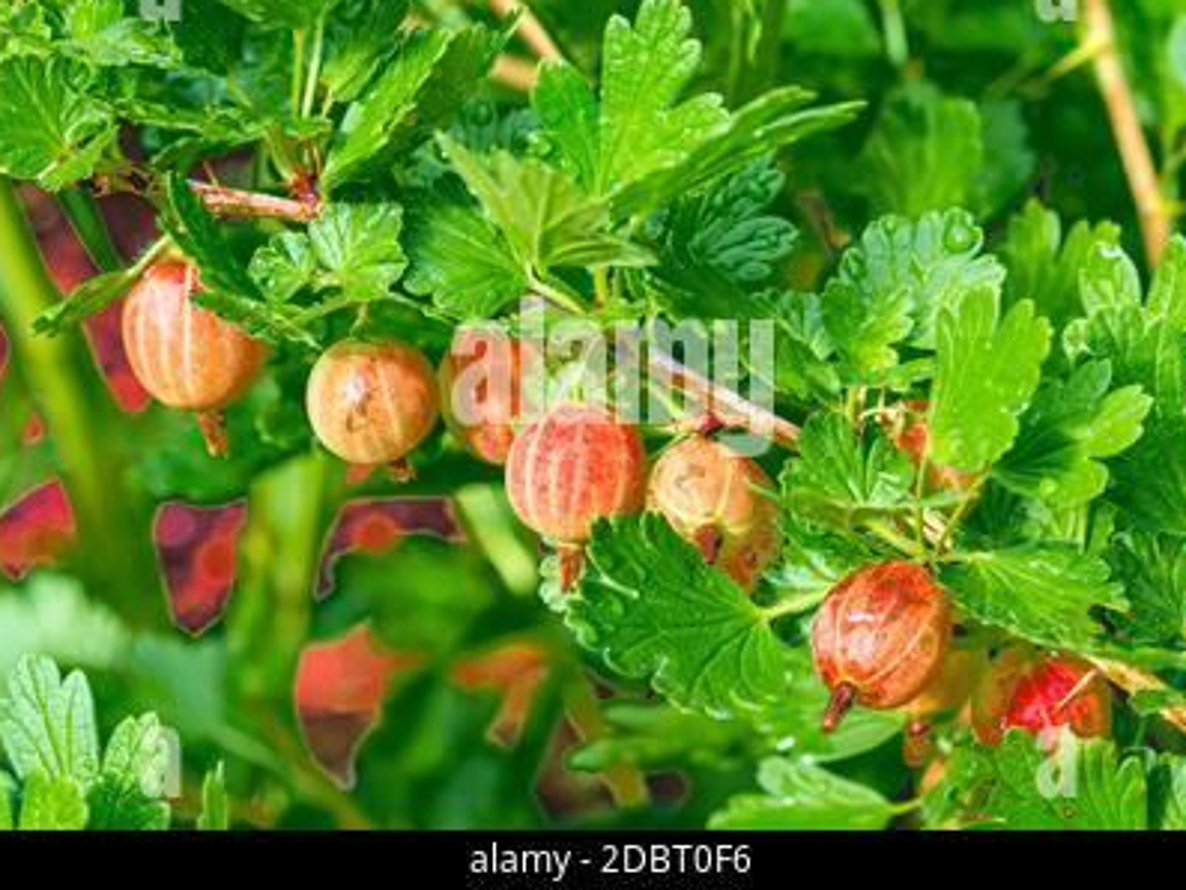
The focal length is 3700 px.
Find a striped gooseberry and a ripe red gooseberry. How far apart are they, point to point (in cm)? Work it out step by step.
Striped gooseberry: at (186, 347), depth ≈ 47.9 cm
Ripe red gooseberry: at (575, 476), depth ≈ 45.9 cm
Gap in the image plane ≈ 5.3 cm
Depth gap = 47.9 − 45.9 = 2.0 cm
Distance = √(gap in the image plane² + depth gap²) = √(5.3² + 2.0²) = 5.7 cm
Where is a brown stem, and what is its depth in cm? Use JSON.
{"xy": [1121, 109], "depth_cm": 60.8}
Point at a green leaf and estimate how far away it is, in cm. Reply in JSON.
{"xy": [736, 147], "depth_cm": 42.7}
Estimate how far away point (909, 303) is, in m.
0.470
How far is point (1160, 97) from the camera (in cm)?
59.7
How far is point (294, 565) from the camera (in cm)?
72.4
